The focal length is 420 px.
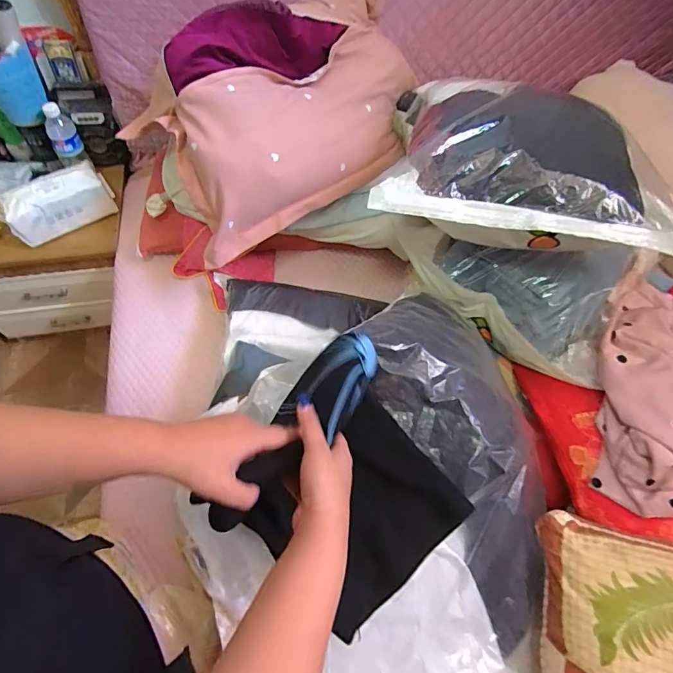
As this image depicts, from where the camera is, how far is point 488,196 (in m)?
0.601

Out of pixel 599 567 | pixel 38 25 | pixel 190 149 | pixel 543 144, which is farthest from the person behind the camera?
pixel 38 25

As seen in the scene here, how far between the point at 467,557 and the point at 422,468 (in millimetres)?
118

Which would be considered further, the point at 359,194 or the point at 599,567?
the point at 359,194

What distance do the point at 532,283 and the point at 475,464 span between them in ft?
1.162

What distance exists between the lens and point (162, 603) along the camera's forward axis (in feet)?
2.250

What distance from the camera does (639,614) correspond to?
524 millimetres

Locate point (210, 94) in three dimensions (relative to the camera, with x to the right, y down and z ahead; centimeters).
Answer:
(-21.9, -42.1, 66.3)

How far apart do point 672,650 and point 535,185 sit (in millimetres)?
547

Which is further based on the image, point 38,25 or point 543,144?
point 38,25

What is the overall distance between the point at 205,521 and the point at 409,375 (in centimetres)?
33.5

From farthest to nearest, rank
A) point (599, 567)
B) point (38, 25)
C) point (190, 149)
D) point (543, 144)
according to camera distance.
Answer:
point (38, 25)
point (190, 149)
point (543, 144)
point (599, 567)

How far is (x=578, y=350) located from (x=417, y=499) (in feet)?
1.275

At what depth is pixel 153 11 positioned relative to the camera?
77.1 centimetres

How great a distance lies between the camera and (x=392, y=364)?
0.584m

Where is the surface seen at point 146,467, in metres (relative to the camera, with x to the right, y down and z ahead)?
(-0.164, 0.108, 0.367)

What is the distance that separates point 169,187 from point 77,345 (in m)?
0.757

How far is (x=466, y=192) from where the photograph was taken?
0.600 metres

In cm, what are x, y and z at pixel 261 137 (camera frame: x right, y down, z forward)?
(-13.1, -34.5, 67.7)

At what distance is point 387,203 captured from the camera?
1.951 feet

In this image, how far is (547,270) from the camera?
75.3 centimetres

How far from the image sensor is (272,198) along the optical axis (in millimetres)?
727
